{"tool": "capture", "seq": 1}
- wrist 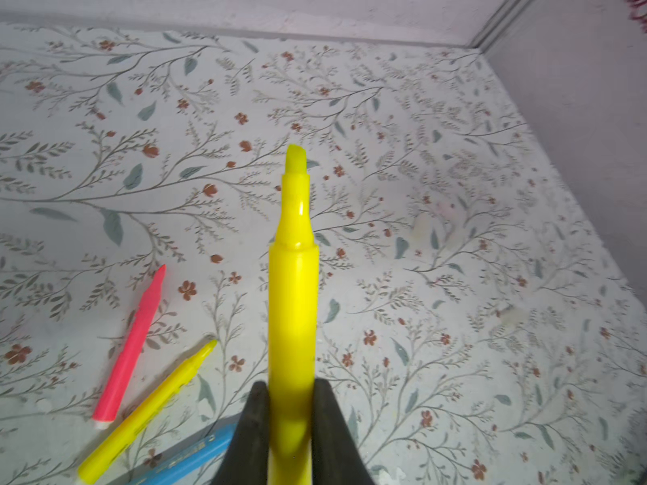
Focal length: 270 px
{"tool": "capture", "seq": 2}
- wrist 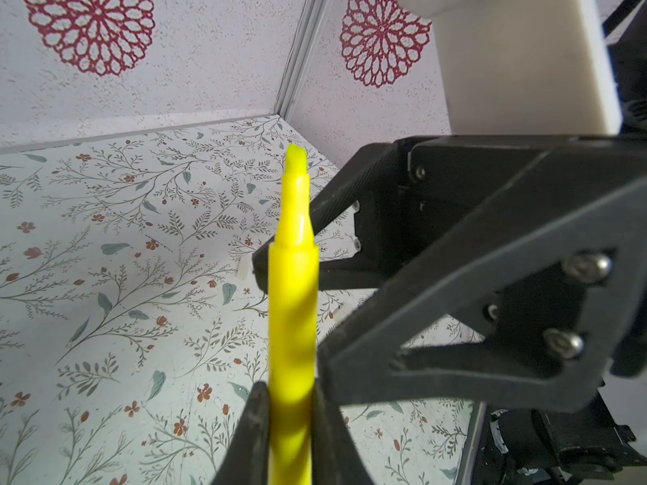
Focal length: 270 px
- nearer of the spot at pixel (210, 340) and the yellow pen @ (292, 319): The yellow pen @ (292, 319)
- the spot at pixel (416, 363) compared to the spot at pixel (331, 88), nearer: The spot at pixel (416, 363)
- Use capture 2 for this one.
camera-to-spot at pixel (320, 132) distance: 787 mm
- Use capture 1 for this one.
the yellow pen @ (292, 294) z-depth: 78 mm
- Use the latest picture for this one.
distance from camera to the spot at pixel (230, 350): 327 mm
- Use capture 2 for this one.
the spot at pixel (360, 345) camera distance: 63 mm
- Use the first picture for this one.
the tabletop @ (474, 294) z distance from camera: 393 mm
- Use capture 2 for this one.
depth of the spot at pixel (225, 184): 499 mm
